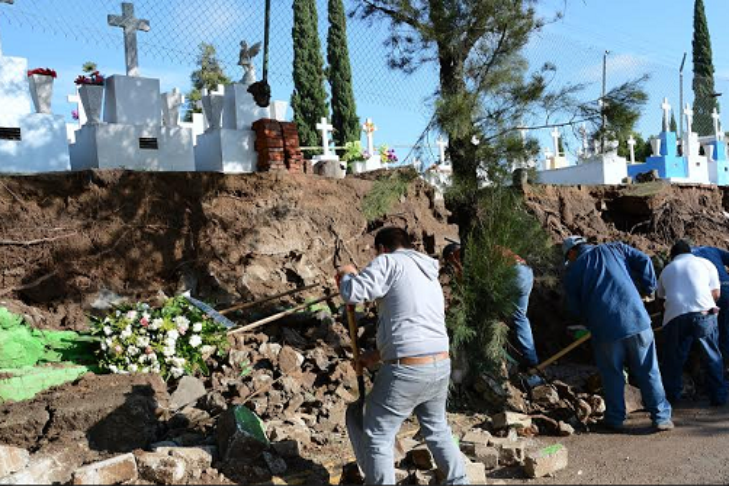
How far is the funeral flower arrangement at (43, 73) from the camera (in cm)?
820.3
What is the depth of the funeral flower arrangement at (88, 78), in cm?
846.1
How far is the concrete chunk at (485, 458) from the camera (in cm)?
506.6
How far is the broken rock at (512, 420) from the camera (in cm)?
596.5
